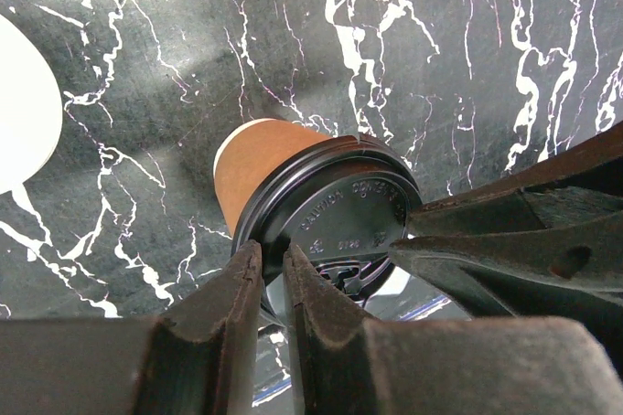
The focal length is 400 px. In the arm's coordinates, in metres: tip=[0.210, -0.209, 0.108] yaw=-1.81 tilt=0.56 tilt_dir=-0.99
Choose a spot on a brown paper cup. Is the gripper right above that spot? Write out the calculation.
Brown paper cup: pixel (268, 140)
Spot straight below the gripper: (237, 200)
Offset right in the image ≈ 0.020 m
Offset up in the image ≈ 0.021 m
Image right, in the arm's axes = (cos(yaw), sin(yaw)) = (cos(-1.81), sin(-1.81)) = (-0.237, -0.972)
Image up, in the arm's axes = (-sin(yaw), cos(yaw)) = (0.972, -0.237)
Move = offset right × image right + offset up × image up = 0.020 × (-0.237, -0.972) + 0.021 × (0.972, -0.237) = (0.016, -0.024) m
Target = tip + move = (0.210, -0.209) + (0.016, -0.024) = (0.226, -0.233) m
Distance to move = √(0.016² + (-0.024)²) = 0.029 m
Lined up (within 0.02 m)? 0.029 ≥ 0.02, so no
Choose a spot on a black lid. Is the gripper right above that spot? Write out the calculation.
Black lid: pixel (330, 204)
Spot straight below the gripper: (237, 200)
Offset right in the image ≈ 0.022 m
Offset up in the image ≈ 0.016 m
Image right, in the arm's axes = (cos(yaw), sin(yaw)) = (cos(-1.81), sin(-1.81)) = (-0.237, -0.972)
Image up, in the arm's axes = (-sin(yaw), cos(yaw)) = (0.972, -0.237)
Move = offset right × image right + offset up × image up = 0.022 × (-0.237, -0.972) + 0.016 × (0.972, -0.237) = (0.010, -0.025) m
Target = tip + move = (0.210, -0.209) + (0.010, -0.025) = (0.220, -0.234) m
Distance to move = √(0.010² + (-0.025)²) = 0.027 m
Lined up (within 0.02 m)? 0.027 ≥ 0.02, so no
